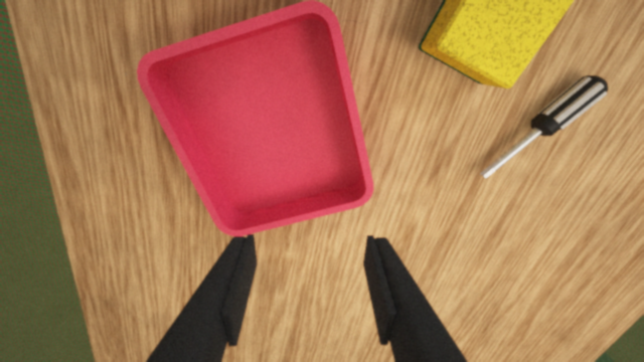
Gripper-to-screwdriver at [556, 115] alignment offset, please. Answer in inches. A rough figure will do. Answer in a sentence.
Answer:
That's 7 in right and 1 in up.
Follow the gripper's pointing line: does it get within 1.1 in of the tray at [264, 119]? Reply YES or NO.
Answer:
NO.
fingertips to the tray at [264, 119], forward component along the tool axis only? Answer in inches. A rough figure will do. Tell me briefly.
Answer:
5 in forward.
